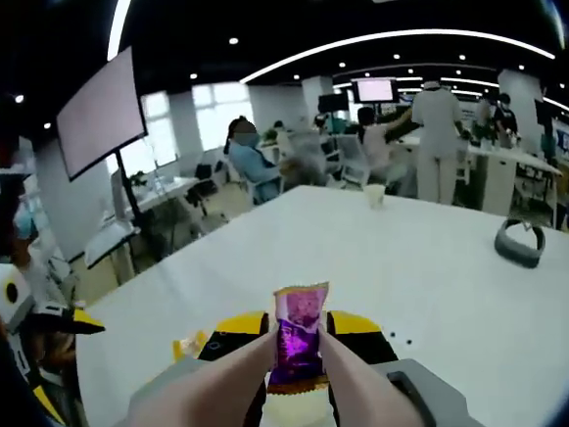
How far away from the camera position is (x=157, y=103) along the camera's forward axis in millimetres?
3551

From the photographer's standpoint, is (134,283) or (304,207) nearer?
(134,283)

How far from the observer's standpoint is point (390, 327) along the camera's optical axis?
0.280 m

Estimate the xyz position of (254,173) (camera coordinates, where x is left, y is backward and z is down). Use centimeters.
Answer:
(26.8, -178.8, -34.7)

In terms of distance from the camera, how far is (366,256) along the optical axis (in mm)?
472

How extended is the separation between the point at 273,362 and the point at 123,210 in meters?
0.818

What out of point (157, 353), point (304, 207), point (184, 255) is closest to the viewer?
point (157, 353)

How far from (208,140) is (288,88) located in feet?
9.824

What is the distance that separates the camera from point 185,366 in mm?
50

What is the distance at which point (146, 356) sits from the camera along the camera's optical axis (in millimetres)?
277

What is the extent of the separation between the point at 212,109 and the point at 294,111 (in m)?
2.552

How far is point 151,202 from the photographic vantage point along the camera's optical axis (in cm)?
171.5

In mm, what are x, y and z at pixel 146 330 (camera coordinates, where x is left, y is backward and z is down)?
(326, -345, 267)

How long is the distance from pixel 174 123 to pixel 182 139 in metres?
0.438

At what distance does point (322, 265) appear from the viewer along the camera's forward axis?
0.477 metres

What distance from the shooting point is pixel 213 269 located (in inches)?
21.18

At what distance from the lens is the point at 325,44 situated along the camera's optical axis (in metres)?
2.807

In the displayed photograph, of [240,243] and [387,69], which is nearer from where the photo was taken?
[240,243]

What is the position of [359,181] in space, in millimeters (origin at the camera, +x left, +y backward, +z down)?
(-791, -2070, -339)

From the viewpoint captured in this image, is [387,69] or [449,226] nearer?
[449,226]

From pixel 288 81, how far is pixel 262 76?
889 millimetres

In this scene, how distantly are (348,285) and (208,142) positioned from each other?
5010 mm

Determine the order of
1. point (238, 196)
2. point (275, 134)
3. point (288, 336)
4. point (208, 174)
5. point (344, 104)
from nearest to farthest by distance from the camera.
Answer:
1. point (288, 336)
2. point (208, 174)
3. point (344, 104)
4. point (238, 196)
5. point (275, 134)
